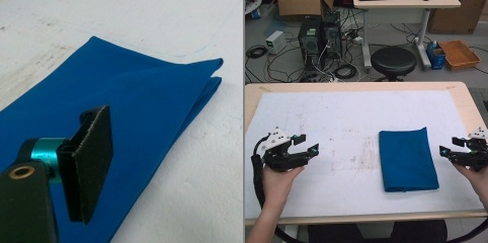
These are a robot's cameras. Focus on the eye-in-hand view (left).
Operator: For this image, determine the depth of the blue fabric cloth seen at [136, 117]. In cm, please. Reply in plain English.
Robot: From the lens, the blue fabric cloth seen at [136, 117] is about 21 cm away.
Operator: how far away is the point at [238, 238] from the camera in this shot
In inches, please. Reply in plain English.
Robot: The point at [238, 238] appears at a camera distance of 5 in.
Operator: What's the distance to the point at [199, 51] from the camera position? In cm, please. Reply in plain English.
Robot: From the viewpoint of this photo, the point at [199, 51] is 26 cm away.
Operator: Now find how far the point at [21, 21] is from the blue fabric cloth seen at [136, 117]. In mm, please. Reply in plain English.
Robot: A string stretched from the blue fabric cloth seen at [136, 117] to the point at [21, 21] would measure 286 mm.
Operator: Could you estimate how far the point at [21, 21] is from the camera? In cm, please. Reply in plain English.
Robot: The estimated depth of the point at [21, 21] from the camera is 39 cm.
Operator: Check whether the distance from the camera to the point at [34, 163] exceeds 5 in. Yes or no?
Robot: No
